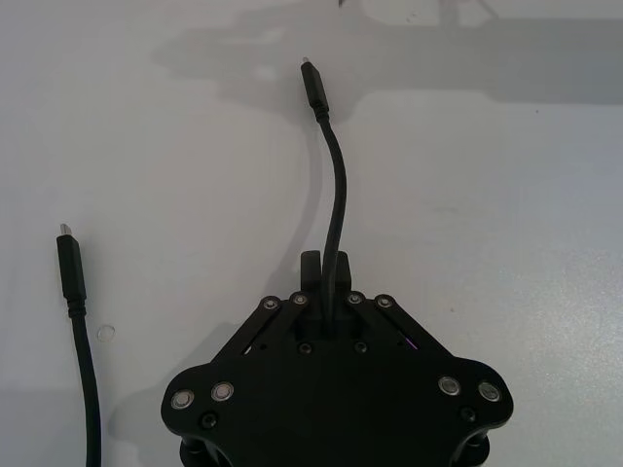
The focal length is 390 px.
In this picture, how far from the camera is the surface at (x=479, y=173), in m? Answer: The surface at (x=479, y=173) has a depth from the camera of 0.202 m.
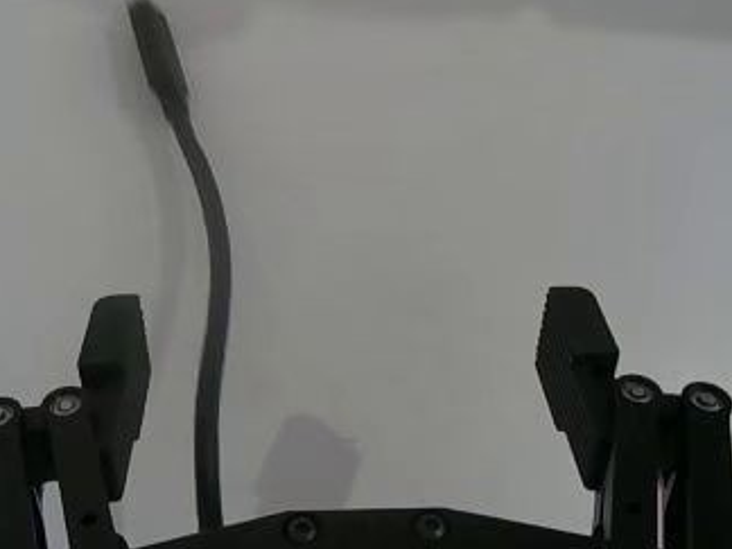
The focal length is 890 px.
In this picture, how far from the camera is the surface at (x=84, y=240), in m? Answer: The surface at (x=84, y=240) has a depth from the camera of 0.218 m.
